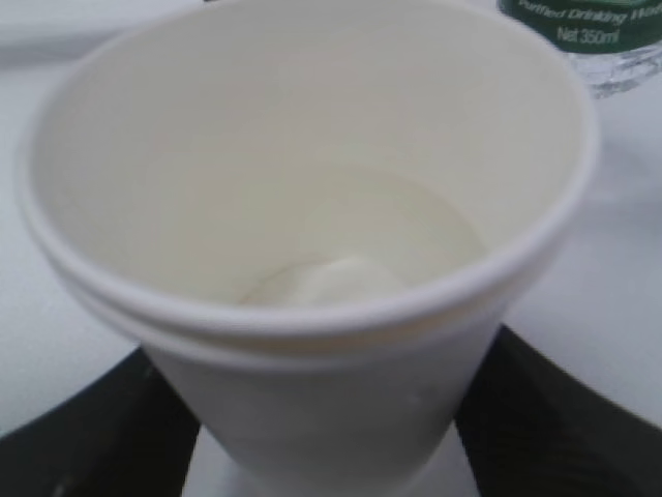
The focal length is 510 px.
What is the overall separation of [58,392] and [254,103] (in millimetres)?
120

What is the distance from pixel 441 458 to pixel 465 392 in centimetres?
4.1

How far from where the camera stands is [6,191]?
0.249 metres

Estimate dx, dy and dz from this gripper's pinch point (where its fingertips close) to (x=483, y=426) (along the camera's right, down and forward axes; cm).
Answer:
(3.0, 1.3, -2.2)

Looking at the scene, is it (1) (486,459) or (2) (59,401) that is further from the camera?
(2) (59,401)

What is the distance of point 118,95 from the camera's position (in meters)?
0.079

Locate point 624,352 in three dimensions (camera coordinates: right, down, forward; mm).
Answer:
(93, 39, 163)

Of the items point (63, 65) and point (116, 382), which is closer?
point (116, 382)

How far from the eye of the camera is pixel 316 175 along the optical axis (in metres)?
0.118

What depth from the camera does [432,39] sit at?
0.088m

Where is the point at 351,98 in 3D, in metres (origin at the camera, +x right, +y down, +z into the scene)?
(0.004, -0.027, 0.103)

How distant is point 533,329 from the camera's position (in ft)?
0.562

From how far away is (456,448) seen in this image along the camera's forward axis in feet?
0.453

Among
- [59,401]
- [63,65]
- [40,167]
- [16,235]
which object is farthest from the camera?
[63,65]

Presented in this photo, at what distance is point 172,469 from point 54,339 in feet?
0.350

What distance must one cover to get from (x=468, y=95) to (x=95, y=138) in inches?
2.37

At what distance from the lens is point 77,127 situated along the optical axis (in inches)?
2.85

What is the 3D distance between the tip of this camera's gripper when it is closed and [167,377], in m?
0.043

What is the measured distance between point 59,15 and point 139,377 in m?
0.461

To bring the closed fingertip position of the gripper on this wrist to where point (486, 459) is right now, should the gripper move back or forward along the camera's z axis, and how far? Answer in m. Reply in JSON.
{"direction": "back", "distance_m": 0.023}

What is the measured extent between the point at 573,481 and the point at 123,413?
2.46 inches

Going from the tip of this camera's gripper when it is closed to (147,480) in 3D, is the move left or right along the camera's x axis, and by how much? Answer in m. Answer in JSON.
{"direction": "left", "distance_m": 0.028}

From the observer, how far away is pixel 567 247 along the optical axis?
0.202m

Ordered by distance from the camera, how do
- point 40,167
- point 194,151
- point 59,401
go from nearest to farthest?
point 40,167, point 194,151, point 59,401

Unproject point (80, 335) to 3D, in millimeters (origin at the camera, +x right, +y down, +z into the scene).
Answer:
(-88, 37, 177)

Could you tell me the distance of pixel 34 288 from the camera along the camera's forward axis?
0.196 m

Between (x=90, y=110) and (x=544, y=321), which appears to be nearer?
(x=90, y=110)
